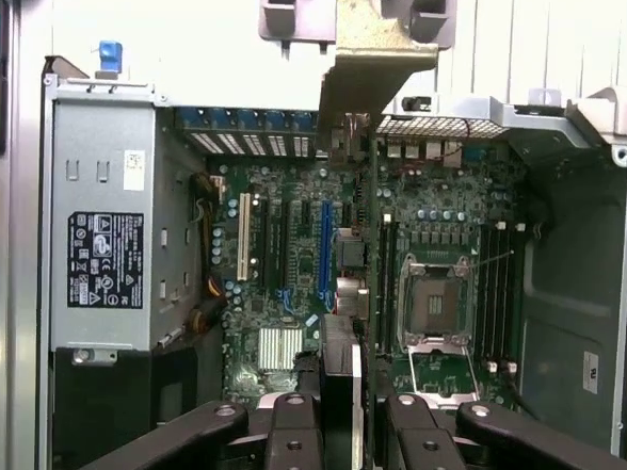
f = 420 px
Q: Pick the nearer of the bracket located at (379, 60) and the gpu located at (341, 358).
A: The closer one is the bracket.
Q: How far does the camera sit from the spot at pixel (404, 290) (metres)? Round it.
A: 0.43 metres, roughly.
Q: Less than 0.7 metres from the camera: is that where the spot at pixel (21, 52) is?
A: yes
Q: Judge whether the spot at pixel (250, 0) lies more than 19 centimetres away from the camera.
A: yes
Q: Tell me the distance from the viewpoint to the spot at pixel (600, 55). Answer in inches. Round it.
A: 18 inches, roughly.
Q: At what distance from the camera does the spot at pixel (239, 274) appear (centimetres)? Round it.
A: About 41 centimetres from the camera.
